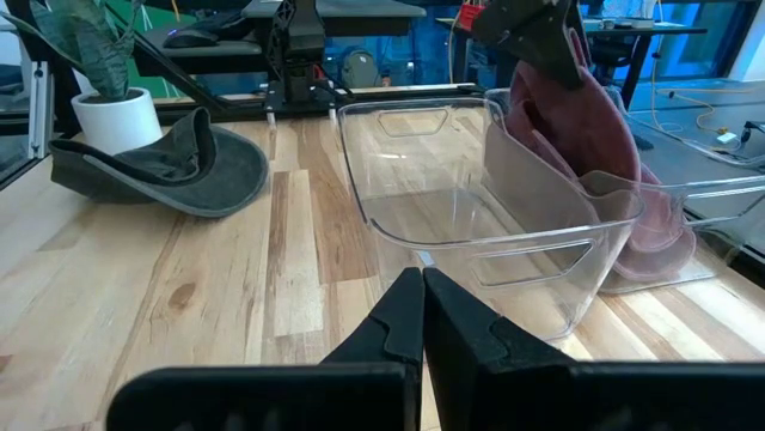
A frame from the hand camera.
Query: How far does the hand need to go straight ahead to be even with the dark hat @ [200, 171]? Roughly is fine.
Result: 361 millimeters
Query: Is the dark hat left or right of the robot hand?
Result: left
